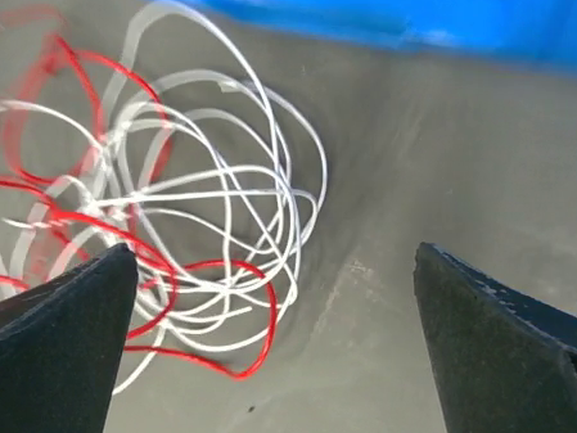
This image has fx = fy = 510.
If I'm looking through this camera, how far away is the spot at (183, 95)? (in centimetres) Roughly 24.2 cm
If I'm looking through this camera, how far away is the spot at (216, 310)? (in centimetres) Roughly 24.9 cm
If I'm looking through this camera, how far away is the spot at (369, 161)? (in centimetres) Roughly 21.6 cm
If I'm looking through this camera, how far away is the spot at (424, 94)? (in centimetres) Roughly 20.5 cm
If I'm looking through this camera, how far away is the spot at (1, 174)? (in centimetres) Roughly 28.8 cm
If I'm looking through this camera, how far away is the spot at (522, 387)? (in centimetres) Roughly 8.6 cm
